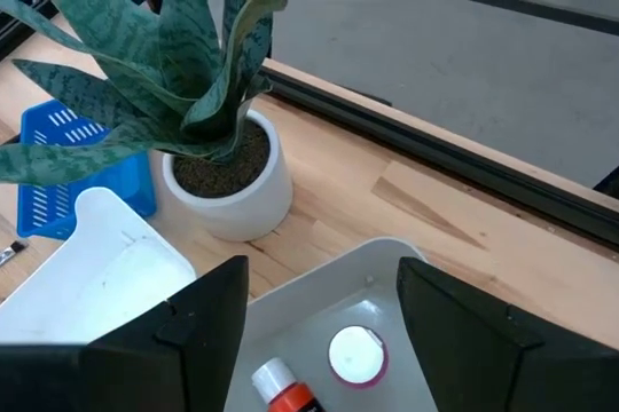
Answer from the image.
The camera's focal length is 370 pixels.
Relative to the jaws, the side-to-side position of the potted plant is 7.7 cm left.
Measured against the claw, the black frame rail located at (603, 224) lies right.
The arm's lateral step to align the jaws with the white cap located at (272, 378) is 2.2 cm left.
The gripper's remaining advance to be level with the potted plant is 11.7 cm.
For pointing at the potted plant, the required shift in the wrist image is up.
To be aimed dead at the white cap located at (272, 378), I should move in my camera view down.
